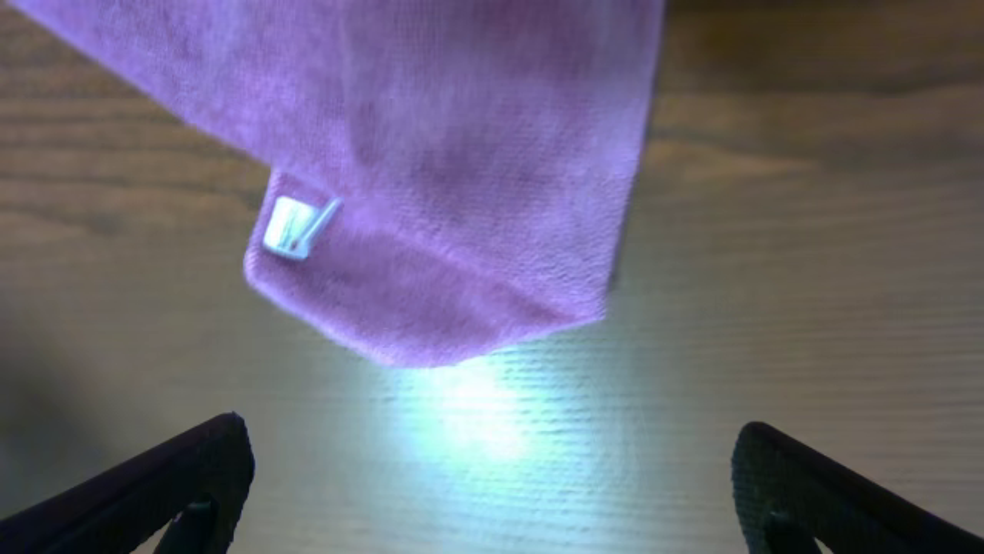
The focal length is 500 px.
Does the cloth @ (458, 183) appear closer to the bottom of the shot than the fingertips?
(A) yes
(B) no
B

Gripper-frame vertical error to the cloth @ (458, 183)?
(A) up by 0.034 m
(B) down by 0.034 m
A

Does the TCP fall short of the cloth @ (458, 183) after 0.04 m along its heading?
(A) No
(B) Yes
B

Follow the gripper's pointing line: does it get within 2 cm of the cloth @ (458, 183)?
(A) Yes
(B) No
B

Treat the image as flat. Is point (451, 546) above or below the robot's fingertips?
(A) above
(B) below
B

